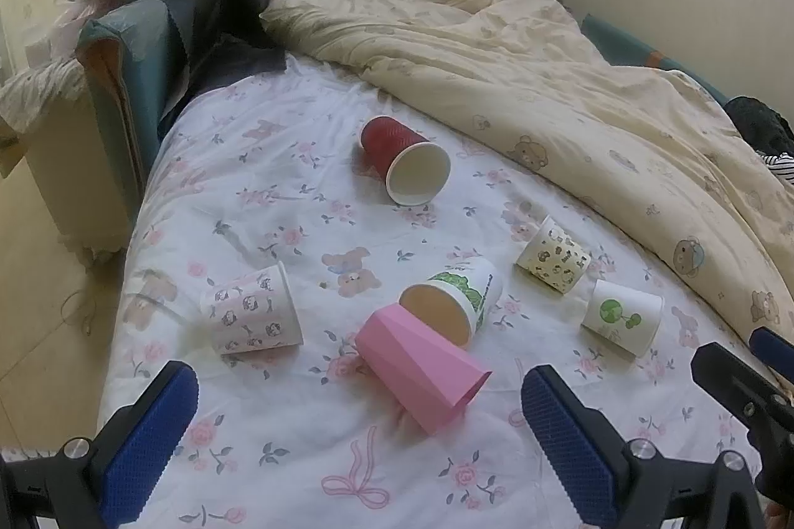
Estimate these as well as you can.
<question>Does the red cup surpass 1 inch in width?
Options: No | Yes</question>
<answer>Yes</answer>
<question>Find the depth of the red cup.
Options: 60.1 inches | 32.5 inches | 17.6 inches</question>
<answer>17.6 inches</answer>
